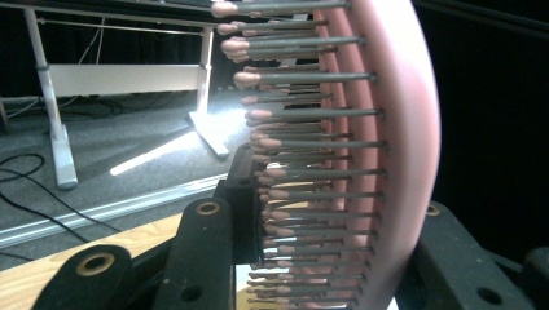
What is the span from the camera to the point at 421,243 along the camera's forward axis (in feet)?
0.207

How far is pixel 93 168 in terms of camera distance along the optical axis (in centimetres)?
131.1

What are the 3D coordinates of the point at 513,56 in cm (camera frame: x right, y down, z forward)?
(67.4, -28.1, 78.7)

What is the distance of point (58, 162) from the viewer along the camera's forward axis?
1243 millimetres

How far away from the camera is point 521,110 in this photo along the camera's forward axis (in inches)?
31.44

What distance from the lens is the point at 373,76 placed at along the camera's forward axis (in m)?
0.053

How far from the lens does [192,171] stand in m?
1.439

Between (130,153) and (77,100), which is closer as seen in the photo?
(130,153)

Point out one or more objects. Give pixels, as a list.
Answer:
- pink hairbrush (361, 162)

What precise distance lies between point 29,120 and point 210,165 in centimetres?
99.4

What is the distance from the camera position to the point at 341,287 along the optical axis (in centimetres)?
7.7

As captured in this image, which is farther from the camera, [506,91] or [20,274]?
[506,91]

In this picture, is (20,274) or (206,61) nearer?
(20,274)

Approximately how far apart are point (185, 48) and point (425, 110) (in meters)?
1.929

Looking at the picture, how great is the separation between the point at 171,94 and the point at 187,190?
101.1 cm

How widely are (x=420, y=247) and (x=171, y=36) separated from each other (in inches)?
74.32

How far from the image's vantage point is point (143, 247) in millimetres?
385

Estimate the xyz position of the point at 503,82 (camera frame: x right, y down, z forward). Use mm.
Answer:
(671, -216, 818)
